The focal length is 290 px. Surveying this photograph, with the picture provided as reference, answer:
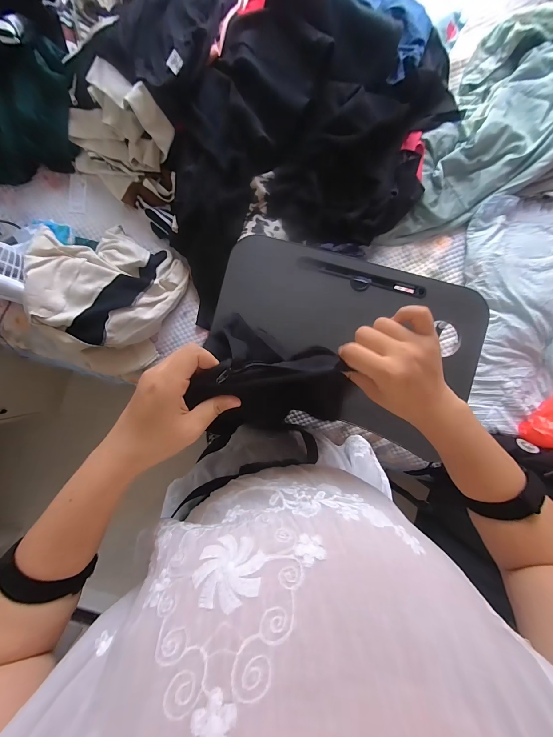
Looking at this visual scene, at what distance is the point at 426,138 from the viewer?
83.9cm

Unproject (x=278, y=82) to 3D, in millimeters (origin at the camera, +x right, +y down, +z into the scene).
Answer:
(3, -685, 698)

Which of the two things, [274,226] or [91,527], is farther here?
[274,226]

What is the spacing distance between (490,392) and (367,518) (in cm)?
83.2

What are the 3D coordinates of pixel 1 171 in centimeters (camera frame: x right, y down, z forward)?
(-79.5, -56.8, 82.4)

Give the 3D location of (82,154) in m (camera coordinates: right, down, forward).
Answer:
(-0.586, -0.645, 0.866)

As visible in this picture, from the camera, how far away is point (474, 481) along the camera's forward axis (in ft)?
0.990

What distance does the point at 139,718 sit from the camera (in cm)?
15.1

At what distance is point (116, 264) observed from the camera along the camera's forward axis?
0.788 m

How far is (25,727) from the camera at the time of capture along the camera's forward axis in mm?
175

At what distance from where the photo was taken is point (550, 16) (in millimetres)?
863

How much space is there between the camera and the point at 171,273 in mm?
850

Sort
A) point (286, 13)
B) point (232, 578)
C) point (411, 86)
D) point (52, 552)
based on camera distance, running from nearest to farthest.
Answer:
point (232, 578) < point (52, 552) < point (286, 13) < point (411, 86)

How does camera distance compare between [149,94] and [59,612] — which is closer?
[59,612]

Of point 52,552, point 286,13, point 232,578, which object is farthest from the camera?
point 286,13

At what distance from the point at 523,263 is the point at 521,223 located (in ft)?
0.418

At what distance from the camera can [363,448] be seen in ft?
1.647

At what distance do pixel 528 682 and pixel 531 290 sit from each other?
1027 mm

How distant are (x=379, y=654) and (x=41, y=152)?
126.9 centimetres

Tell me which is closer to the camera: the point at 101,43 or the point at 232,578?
the point at 232,578

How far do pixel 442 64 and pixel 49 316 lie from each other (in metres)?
1.319

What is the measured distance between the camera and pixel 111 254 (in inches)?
31.16

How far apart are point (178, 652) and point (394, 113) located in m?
1.155
